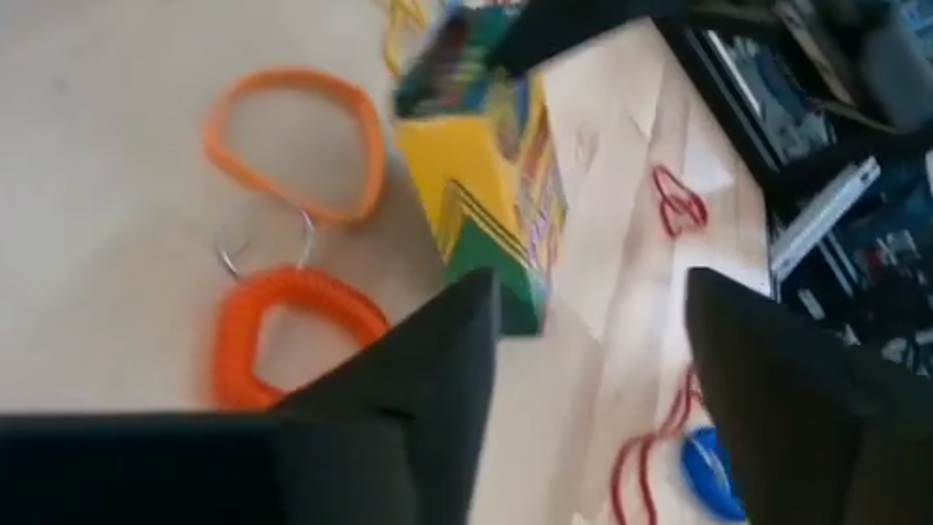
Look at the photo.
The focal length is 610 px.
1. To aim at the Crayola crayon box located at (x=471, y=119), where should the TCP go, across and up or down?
left: 2.9 cm; up: 1.8 cm
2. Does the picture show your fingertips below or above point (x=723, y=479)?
above
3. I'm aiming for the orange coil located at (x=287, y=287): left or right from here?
left
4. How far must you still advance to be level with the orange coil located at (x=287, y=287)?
5.7 cm
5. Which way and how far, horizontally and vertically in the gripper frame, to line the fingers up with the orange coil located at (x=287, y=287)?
left: 8.3 cm; down: 2.9 cm
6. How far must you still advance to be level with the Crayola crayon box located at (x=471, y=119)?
6.3 cm
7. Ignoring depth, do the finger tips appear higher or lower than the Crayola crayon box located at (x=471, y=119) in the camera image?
lower
